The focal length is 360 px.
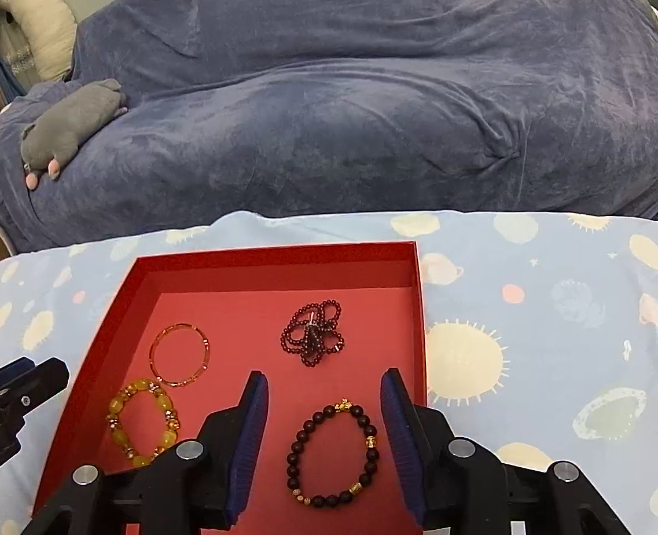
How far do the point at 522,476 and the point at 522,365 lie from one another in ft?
0.57

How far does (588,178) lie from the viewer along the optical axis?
25.67 inches

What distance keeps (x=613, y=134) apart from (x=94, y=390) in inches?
39.24

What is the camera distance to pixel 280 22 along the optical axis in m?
0.90

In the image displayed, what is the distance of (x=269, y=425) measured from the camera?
218 mm

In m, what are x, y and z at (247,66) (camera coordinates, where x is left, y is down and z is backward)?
(0.250, -0.631, -0.979)

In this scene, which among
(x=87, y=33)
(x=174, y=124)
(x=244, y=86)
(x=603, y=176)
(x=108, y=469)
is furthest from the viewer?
(x=87, y=33)

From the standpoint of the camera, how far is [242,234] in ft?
1.18

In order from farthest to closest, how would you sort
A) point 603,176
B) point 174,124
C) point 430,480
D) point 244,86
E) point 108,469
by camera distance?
point 244,86 > point 174,124 > point 603,176 > point 108,469 > point 430,480

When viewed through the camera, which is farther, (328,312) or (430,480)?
(328,312)

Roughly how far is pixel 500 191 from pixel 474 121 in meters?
0.17

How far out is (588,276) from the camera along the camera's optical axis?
0.26 m

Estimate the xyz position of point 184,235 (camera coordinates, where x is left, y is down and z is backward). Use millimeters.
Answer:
(160, -37, -378)

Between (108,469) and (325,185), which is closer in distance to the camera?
(108,469)

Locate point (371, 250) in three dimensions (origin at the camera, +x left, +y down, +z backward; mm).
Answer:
(-30, -12, -258)

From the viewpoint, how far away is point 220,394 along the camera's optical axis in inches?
9.44

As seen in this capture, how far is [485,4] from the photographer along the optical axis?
782 mm

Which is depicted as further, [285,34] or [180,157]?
[285,34]

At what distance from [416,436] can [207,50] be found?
4.134ft

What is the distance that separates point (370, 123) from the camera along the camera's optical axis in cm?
68.4

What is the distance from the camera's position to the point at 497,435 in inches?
7.42

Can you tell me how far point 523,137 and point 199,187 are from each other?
0.71 m

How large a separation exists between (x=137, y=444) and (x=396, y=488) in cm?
18.6
